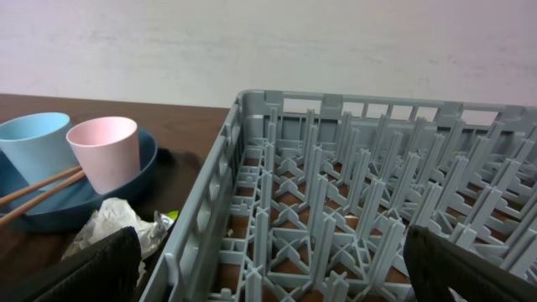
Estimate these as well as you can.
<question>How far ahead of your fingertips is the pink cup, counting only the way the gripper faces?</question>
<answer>about 20.2 centimeters</answer>
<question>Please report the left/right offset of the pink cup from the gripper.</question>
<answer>18.1 centimeters to the left</answer>
